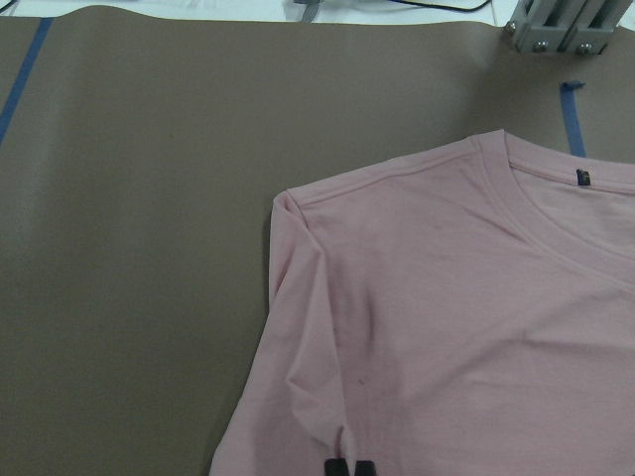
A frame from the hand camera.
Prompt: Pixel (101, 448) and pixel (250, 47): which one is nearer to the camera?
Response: Pixel (101, 448)

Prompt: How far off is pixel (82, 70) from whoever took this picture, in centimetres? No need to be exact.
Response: About 34 centimeters

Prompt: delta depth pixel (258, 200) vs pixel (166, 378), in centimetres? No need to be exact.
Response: About 5 centimeters

